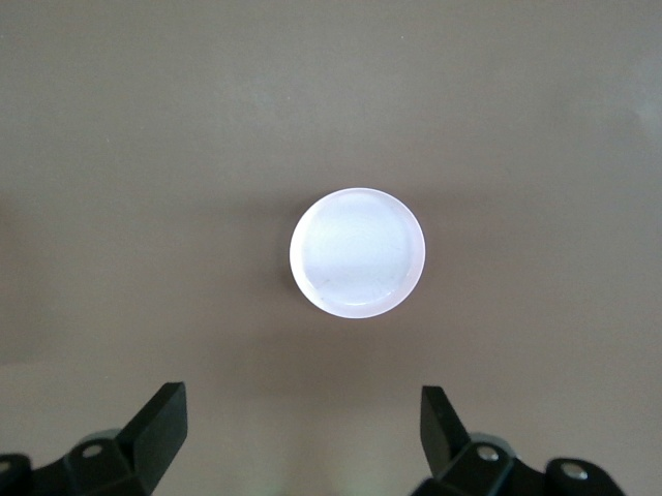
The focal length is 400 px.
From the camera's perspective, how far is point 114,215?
0.54m

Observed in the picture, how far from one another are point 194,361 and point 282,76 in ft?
1.39

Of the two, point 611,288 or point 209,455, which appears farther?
point 209,455

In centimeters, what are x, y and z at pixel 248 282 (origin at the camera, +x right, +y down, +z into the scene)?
(-12.0, 4.7, 57.0)

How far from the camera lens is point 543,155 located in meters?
0.54

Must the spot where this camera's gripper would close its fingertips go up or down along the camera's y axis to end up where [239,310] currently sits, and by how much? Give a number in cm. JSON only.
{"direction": "down", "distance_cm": 2.8}

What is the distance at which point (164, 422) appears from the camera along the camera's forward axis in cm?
13.0

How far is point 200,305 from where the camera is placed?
57.6 centimetres

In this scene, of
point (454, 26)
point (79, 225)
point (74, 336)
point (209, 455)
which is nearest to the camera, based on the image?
point (454, 26)

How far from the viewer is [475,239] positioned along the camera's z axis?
564 mm

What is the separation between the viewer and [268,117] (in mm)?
514

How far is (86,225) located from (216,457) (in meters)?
0.41

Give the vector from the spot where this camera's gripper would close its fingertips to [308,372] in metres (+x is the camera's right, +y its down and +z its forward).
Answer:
(-0.027, 0.127, 0.445)

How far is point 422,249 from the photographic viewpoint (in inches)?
21.94

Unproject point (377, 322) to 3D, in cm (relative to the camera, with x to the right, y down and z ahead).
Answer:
(6.4, 10.8, 59.2)

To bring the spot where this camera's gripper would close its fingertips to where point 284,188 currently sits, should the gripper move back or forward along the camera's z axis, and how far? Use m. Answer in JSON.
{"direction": "forward", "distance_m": 0.374}

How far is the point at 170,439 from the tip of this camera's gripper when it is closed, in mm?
53

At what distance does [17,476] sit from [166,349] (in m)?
0.53

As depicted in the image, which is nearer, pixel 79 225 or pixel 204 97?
pixel 204 97

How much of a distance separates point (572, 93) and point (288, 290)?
46.3 cm

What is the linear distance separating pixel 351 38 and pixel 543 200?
1.109 feet

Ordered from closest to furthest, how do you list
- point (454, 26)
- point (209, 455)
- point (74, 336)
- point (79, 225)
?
point (454, 26) → point (79, 225) → point (74, 336) → point (209, 455)

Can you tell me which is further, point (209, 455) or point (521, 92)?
point (209, 455)

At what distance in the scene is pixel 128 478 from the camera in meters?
0.09

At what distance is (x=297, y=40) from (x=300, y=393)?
0.50 metres

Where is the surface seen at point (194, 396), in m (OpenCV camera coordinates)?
(-0.213, 0.226, 0.613)

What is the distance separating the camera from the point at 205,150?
1.711 ft
